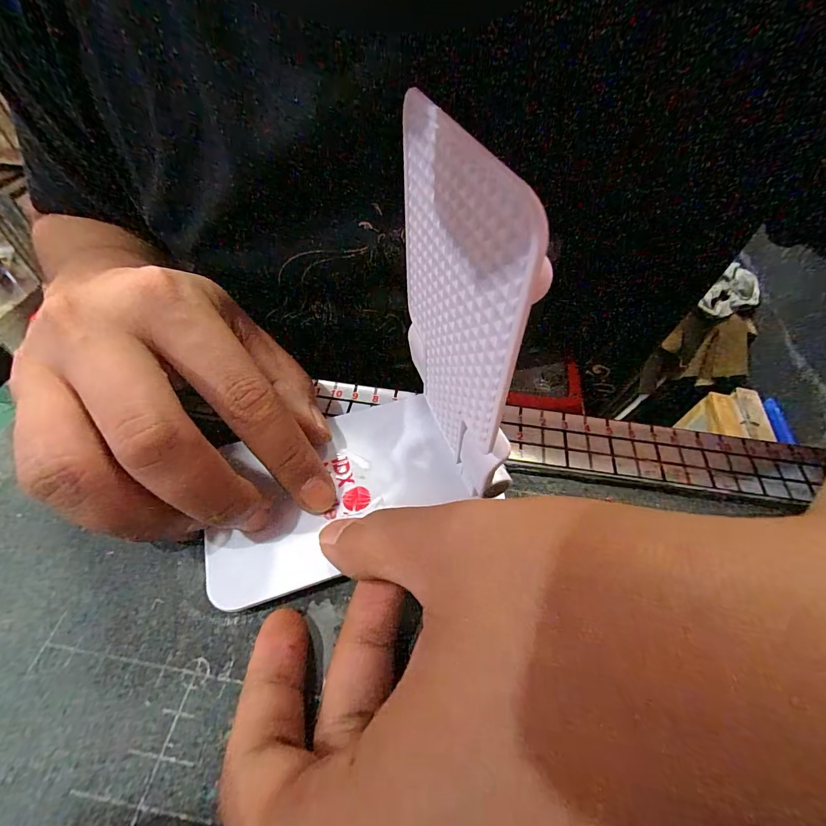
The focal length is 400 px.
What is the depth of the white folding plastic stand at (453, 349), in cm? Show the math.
Opposite edges: (470, 135), (223, 612)
Physical size ≈ 15.8 cm
Size in pixels = √((470 - 223)² + (612 - 135)²) = 537 px
Distance = focal length × physical size / size in pixels = 400 × 15.8 / 537 = 11.8 cm
